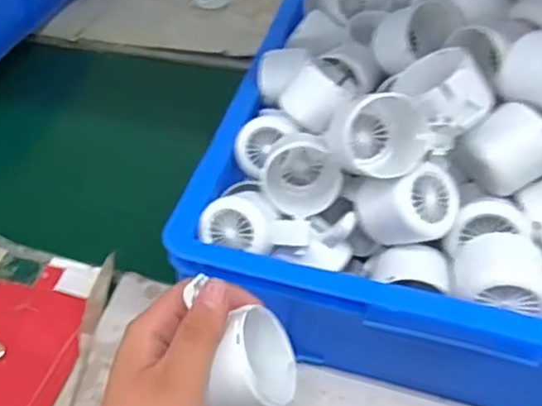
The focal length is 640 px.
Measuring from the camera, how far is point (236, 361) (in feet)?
1.17

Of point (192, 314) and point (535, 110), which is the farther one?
point (535, 110)

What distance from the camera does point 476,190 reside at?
565mm

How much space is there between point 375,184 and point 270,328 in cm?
16.0

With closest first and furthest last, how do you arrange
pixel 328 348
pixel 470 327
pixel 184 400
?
1. pixel 184 400
2. pixel 470 327
3. pixel 328 348

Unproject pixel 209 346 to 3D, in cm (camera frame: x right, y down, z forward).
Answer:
(-3.5, 7.9, 35.5)

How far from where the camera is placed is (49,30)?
974mm

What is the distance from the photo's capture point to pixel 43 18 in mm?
984

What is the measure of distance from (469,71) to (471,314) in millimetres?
174

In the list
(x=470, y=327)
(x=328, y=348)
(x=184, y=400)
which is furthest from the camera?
(x=328, y=348)

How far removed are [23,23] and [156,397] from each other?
2.515 feet

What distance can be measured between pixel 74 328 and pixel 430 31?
41.2 centimetres

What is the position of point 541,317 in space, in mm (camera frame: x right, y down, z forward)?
(171, 77, 480)

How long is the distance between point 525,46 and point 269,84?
224 millimetres

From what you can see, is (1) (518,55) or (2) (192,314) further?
(1) (518,55)

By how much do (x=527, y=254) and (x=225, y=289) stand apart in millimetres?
245

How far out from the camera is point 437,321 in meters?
0.49

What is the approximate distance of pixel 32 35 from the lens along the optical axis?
0.95 m

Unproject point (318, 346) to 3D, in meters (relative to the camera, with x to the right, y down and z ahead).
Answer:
(0.033, 0.117, 0.544)

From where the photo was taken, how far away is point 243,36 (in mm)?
977

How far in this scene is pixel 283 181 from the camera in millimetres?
557

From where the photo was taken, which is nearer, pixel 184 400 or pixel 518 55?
pixel 184 400

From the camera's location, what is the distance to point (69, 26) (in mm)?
990
